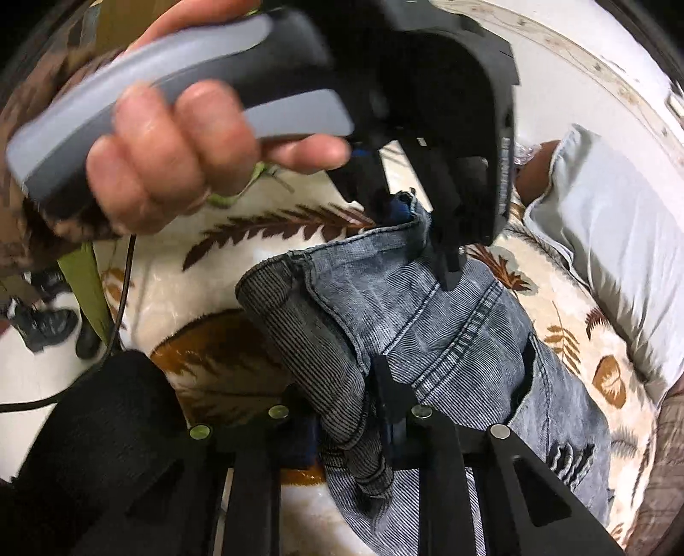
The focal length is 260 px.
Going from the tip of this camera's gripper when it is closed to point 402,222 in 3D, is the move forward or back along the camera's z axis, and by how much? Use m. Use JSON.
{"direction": "forward", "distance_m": 0.024}

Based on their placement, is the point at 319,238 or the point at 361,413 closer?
the point at 361,413

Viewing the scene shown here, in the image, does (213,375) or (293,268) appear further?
(213,375)

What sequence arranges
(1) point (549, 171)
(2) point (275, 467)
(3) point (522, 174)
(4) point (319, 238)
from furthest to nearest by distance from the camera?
(3) point (522, 174) → (1) point (549, 171) → (4) point (319, 238) → (2) point (275, 467)

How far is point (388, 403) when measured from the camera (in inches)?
3.39

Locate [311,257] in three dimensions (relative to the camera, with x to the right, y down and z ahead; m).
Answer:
(-0.016, -0.017, 0.120)

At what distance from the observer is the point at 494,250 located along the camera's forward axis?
30.2 centimetres

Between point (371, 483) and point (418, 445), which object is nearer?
point (418, 445)

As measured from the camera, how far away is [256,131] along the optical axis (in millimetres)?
63

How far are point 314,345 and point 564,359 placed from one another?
1.049ft

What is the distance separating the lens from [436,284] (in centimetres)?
15.2

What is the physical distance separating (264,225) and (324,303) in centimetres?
12.1

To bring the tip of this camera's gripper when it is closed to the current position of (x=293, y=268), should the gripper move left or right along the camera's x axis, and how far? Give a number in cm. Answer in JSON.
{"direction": "left", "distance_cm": 2.4}

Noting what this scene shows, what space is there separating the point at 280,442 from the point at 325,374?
1.33 inches

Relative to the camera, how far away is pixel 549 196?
14.80 inches

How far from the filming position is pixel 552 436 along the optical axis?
0.148m

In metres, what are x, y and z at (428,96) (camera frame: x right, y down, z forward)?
(0.025, -0.060, 0.061)

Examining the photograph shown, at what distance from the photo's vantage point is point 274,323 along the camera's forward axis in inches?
4.06

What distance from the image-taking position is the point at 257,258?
0.183m

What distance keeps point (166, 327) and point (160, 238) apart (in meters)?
0.078

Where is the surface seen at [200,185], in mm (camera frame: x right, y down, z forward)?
(-44, -33, 66)

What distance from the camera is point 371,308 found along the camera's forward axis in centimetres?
13.0

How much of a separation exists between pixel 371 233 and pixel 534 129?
0.847m

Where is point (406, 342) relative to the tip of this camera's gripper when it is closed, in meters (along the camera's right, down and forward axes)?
(0.030, -0.012, 0.002)

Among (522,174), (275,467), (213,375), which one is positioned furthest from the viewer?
(522,174)

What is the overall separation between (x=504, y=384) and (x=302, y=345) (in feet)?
0.390

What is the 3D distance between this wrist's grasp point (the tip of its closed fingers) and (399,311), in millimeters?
40
